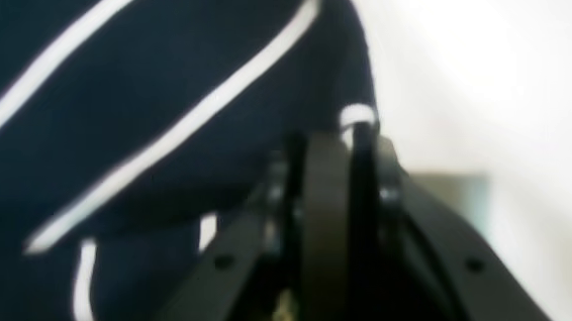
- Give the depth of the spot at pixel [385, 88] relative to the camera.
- It's about 118mm away.
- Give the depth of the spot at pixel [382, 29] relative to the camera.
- It's about 118mm away.
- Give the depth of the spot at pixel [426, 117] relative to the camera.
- It's about 117mm away.
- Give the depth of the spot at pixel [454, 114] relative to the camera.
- It's about 116mm away.
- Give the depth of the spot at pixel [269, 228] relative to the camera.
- It's about 92mm away.
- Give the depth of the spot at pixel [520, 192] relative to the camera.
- It's about 115mm away.
